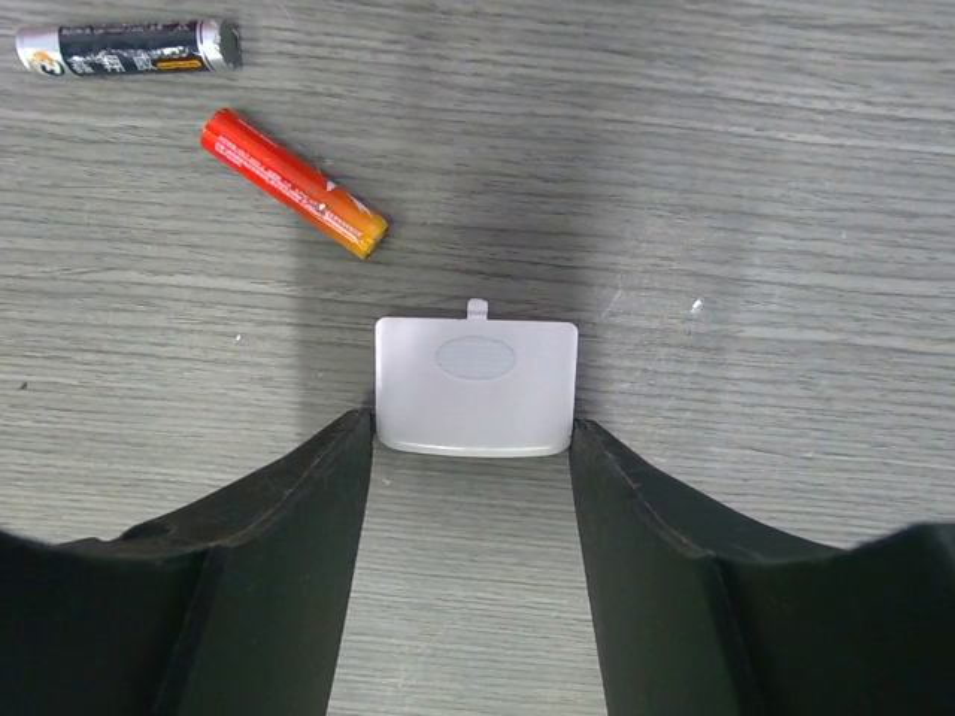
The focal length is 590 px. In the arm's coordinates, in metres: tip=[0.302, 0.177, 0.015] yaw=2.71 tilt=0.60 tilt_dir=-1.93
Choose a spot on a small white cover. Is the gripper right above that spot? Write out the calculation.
Small white cover: pixel (476, 385)
Going straight down, the gripper lands at: (468, 428)
Offset right in the image ~ 0.002 m
Offset up in the image ~ 0.014 m
Image right, in the arm's axes = (cos(yaw), sin(yaw)) = (cos(2.71), sin(2.71)) = (-0.908, 0.418)
Image up, in the arm's axes = (-sin(yaw), cos(yaw)) = (-0.418, -0.908)
Move = offset right * image right + offset up * image up = 0.002 * (-0.908, 0.418) + 0.014 * (-0.418, -0.908) = (-0.008, -0.012) m
New position = tip + move = (0.302, 0.177) + (-0.008, -0.012) = (0.294, 0.165) m
Length of the move = sqrt((-0.008)**2 + (-0.012)**2) = 0.014 m
Lined up (within 0.02 m)? 0.014 < 0.02, so yes
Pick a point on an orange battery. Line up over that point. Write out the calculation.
Orange battery: pixel (294, 182)
Going straight down, the gripper lands at: (468, 428)
Offset right in the image ~ -0.037 m
Offset up in the image ~ 0.060 m
Image right, in the arm's axes = (cos(yaw), sin(yaw)) = (cos(2.71), sin(2.71)) = (-0.908, 0.418)
Image up, in the arm's axes = (-sin(yaw), cos(yaw)) = (-0.418, -0.908)
Move = offset right * image right + offset up * image up = -0.037 * (-0.908, 0.418) + 0.060 * (-0.418, -0.908) = (0.009, -0.070) m
New position = tip + move = (0.302, 0.177) + (0.009, -0.070) = (0.311, 0.107) m
Length of the move = sqrt(0.009**2 + (-0.070)**2) = 0.071 m
Lined up before the move (within 0.02 m)? 0.071 >= 0.02, so no
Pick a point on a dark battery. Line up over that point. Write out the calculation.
Dark battery: pixel (129, 46)
Going straight down, the gripper lands at: (468, 428)
Offset right in the image ~ -0.068 m
Offset up in the image ~ 0.086 m
Image right, in the arm's axes = (cos(yaw), sin(yaw)) = (cos(2.71), sin(2.71)) = (-0.908, 0.418)
Image up, in the arm's axes = (-sin(yaw), cos(yaw)) = (-0.418, -0.908)
Move = offset right * image right + offset up * image up = -0.068 * (-0.908, 0.418) + 0.086 * (-0.418, -0.908) = (0.026, -0.107) m
New position = tip + move = (0.302, 0.177) + (0.026, -0.107) = (0.328, 0.070) m
Length of the move = sqrt(0.026**2 + (-0.107)**2) = 0.110 m
Lined up before the move (within 0.02 m)? 0.110 >= 0.02, so no
